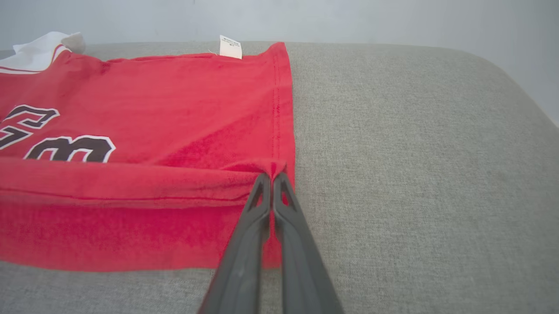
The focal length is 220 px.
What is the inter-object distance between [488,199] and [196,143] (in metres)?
0.21

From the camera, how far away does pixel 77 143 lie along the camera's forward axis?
0.16 metres

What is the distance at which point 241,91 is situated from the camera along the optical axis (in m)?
0.20

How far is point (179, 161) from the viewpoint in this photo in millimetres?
150

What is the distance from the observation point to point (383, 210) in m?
0.13

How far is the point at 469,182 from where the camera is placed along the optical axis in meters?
0.15

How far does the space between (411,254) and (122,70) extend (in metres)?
0.29

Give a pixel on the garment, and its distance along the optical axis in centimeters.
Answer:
[153,109], 18.3 centimeters

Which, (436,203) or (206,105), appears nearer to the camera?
(436,203)

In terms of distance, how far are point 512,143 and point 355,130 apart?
5.73 inches

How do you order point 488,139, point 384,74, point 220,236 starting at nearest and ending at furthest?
point 220,236, point 488,139, point 384,74

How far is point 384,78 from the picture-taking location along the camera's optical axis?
214 mm

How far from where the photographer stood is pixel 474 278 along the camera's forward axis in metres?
0.12

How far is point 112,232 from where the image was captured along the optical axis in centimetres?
12.2

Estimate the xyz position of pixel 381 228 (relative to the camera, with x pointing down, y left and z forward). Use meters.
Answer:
(0.043, -0.062, 0.128)

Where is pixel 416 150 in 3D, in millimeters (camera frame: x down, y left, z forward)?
(-5, -106, 162)

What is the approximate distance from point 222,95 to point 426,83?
0.675 feet

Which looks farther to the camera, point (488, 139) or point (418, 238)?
point (488, 139)
